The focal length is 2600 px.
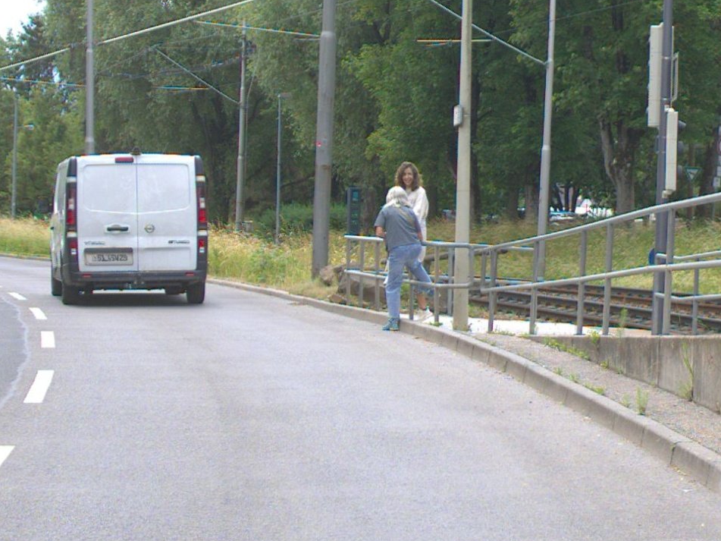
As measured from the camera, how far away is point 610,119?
7975cm

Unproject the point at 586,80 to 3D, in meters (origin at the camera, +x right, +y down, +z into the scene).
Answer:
(6.72, -5.61, 76.93)

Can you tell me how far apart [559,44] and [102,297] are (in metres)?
39.9

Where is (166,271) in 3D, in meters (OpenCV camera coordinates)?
(-2.43, 0.01, 32.69)

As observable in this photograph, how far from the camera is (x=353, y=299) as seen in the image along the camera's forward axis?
32669mm

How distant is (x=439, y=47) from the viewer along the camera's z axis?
79.6m

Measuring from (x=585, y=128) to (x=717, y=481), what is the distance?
64880mm

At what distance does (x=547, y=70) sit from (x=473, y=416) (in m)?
61.7

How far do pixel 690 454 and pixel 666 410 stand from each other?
5.84 ft

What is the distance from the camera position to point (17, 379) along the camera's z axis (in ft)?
67.5

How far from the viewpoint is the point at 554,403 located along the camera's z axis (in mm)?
18764

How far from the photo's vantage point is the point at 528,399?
62.6 feet

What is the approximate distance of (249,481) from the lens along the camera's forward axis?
13.6 metres

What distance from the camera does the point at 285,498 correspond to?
505 inches

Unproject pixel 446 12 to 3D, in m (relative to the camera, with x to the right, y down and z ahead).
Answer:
(2.65, -7.81, 79.10)

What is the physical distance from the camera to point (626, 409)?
16803 mm
